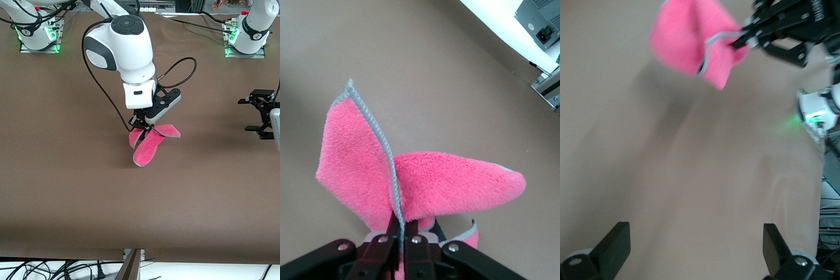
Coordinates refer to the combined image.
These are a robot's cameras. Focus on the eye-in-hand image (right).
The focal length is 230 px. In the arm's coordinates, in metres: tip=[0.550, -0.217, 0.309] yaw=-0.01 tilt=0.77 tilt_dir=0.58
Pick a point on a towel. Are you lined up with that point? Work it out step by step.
Towel: pixel (696, 41)
Spot straight below the gripper: (595, 221)
Offset right in the image ≈ 0.072 m
Offset up in the image ≈ 0.283 m
Image right, in the arm's axes = (cos(yaw), sin(yaw)) = (cos(-0.01), sin(-0.01)) = (1.000, -0.010)
Image up, in the arm's axes = (-sin(yaw), cos(yaw)) = (0.010, 1.000)
Move = offset right × image right + offset up × image up = 0.072 × (1.000, -0.010) + 0.283 × (0.010, 1.000) = (0.075, 0.282) m
Target = tip + move = (0.550, -0.217) + (0.075, 0.282) = (0.625, 0.065) m
Distance to move = √(0.075² + 0.282²) = 0.292 m
Lined up (within 0.02 m)? 0.292 ≥ 0.02, so no
